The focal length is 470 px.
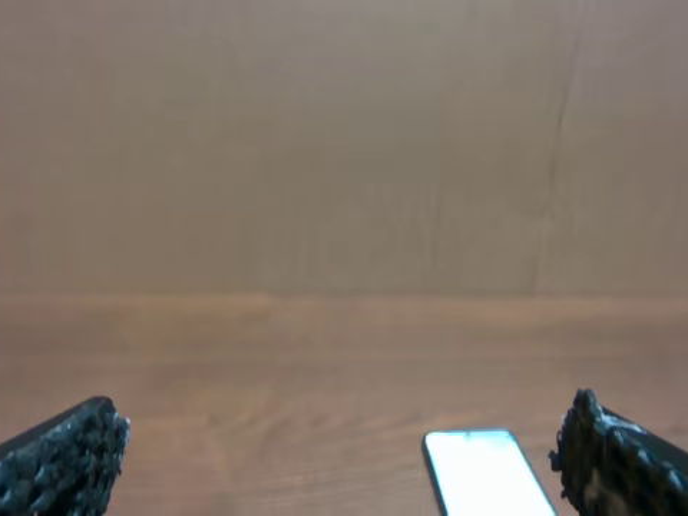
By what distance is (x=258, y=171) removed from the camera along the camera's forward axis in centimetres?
59.3

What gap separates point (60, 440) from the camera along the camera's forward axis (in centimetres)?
7.6

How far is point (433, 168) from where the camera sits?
1.966 ft

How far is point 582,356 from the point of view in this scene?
0.514 m

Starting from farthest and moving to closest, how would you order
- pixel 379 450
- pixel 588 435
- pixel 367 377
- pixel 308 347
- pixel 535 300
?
pixel 535 300 > pixel 308 347 > pixel 367 377 > pixel 379 450 > pixel 588 435

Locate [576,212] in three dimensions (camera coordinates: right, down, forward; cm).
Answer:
(31.7, -6.1, 62.7)

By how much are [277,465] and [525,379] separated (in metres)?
0.264

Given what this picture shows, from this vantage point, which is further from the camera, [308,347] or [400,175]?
[400,175]

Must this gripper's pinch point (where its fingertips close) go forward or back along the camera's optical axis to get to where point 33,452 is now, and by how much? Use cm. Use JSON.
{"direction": "back", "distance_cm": 2.5}

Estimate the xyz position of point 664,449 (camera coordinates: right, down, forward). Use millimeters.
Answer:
(51, 30, 72)

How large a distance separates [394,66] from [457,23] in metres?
0.087

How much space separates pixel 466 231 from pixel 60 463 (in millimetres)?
597

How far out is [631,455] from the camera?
0.248 ft

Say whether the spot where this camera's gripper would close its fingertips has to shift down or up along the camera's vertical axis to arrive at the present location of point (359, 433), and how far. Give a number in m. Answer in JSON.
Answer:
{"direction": "down", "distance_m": 0.114}

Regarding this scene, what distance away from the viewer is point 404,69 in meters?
0.558

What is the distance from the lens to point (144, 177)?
590 millimetres

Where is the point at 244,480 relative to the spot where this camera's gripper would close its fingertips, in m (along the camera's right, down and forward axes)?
(-0.074, 0.131, 0.248)

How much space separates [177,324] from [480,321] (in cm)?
37.4

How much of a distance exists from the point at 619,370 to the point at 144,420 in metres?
0.474

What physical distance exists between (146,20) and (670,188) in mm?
696

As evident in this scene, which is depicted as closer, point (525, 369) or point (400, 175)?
point (525, 369)

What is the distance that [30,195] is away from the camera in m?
0.593

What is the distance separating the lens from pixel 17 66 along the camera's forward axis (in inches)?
21.38

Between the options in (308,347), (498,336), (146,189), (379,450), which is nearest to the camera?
(379,450)

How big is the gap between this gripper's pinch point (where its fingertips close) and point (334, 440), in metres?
0.312

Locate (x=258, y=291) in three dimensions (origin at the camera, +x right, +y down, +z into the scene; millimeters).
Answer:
(-118, 46, 647)

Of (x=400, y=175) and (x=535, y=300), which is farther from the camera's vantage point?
(x=535, y=300)
